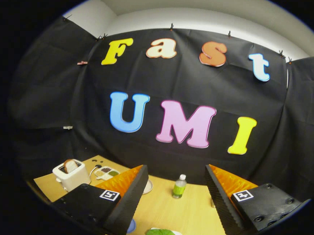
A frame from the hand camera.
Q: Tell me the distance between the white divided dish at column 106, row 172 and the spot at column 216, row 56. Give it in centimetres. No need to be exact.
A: About 124 cm.
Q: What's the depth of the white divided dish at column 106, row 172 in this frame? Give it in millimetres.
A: About 712 mm.
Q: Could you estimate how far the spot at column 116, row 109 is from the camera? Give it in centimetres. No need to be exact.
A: About 87 cm.
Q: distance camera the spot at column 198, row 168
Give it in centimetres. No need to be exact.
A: About 71 cm.
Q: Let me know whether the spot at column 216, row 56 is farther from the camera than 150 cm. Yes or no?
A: No.
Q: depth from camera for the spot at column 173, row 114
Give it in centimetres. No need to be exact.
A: About 74 cm.
